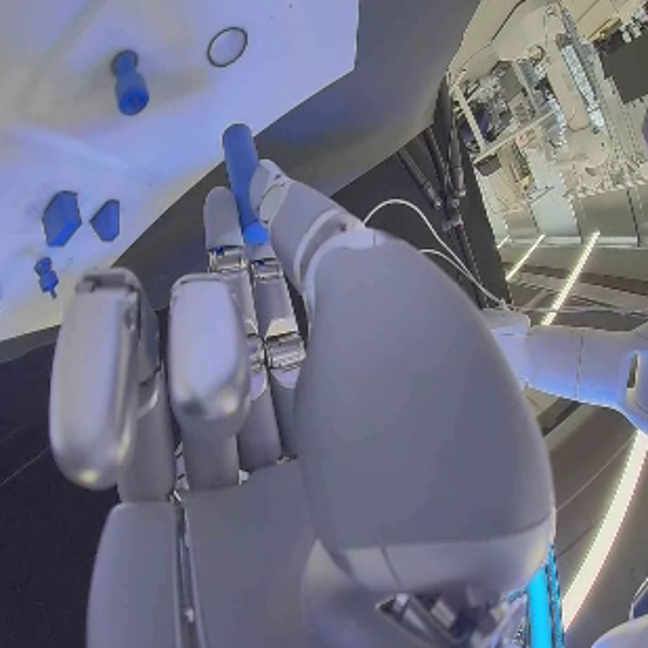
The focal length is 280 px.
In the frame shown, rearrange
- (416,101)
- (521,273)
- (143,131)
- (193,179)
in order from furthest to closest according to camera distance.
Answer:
(521,273), (416,101), (193,179), (143,131)

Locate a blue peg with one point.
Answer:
[240,158]

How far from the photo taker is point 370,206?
2.016ft

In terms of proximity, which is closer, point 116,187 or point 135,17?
point 135,17

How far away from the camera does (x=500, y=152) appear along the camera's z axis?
2521 mm

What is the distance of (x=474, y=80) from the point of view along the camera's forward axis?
227.6cm

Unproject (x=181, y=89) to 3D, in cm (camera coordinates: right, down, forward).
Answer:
(-7.5, -9.5, 11.5)

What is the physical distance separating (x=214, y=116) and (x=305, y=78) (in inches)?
2.80

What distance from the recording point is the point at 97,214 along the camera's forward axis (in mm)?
147

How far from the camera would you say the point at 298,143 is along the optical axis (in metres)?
0.275

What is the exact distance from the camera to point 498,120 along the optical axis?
7.847 feet

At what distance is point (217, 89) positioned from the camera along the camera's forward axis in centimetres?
13.2

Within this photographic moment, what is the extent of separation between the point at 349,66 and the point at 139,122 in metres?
0.164

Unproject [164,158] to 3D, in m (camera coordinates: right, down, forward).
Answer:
(-0.107, -0.085, 0.157)

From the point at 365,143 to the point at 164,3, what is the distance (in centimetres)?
38.4

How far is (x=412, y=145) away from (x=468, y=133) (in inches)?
97.12

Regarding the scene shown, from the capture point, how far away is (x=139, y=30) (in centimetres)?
7.2

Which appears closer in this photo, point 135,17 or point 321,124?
point 135,17
